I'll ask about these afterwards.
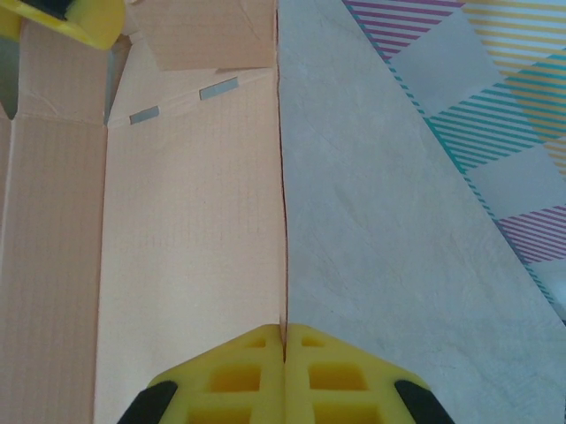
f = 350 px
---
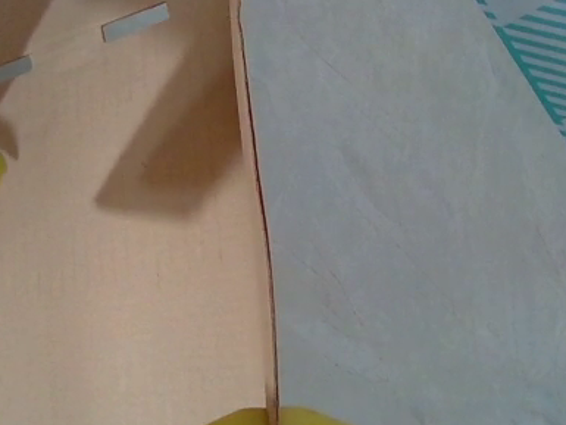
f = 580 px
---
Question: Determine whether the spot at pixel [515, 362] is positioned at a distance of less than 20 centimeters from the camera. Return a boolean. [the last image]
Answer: false

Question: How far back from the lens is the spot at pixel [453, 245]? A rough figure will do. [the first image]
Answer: 37 centimeters

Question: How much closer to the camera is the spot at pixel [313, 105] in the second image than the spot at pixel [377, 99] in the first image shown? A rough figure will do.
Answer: 9 centimeters

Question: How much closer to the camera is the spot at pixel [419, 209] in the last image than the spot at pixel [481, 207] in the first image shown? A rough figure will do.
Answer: 13 centimeters

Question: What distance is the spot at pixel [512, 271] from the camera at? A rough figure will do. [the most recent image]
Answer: 34 centimeters

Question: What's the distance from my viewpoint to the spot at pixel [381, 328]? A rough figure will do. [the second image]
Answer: 27 centimeters

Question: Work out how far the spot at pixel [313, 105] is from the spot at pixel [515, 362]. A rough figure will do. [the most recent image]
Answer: 19 centimeters

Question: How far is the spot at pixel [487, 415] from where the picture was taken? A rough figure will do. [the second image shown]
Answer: 30 centimeters

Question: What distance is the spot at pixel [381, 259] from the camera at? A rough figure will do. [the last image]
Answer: 28 centimeters

